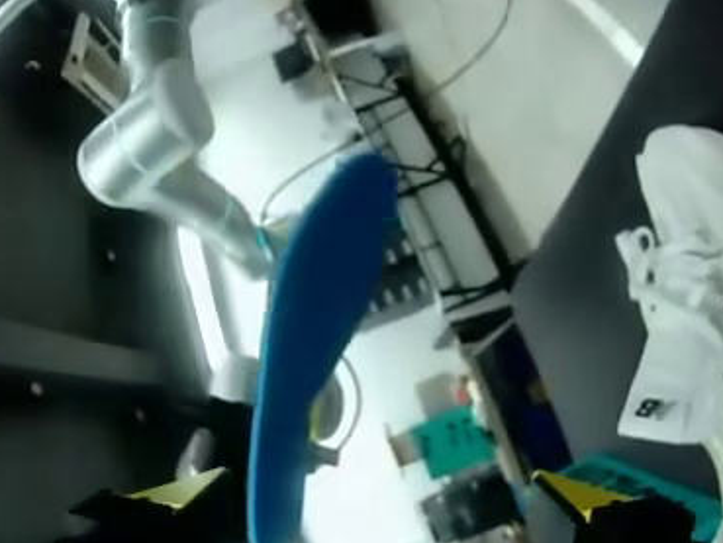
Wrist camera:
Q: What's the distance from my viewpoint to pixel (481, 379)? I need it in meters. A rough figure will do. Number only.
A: 2.43
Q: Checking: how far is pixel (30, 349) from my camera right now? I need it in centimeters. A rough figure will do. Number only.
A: 174
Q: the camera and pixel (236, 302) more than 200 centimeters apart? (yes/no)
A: yes
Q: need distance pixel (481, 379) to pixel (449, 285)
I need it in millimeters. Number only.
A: 1022
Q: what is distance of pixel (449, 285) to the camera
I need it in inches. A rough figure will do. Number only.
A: 129
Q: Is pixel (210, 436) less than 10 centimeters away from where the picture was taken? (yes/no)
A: no
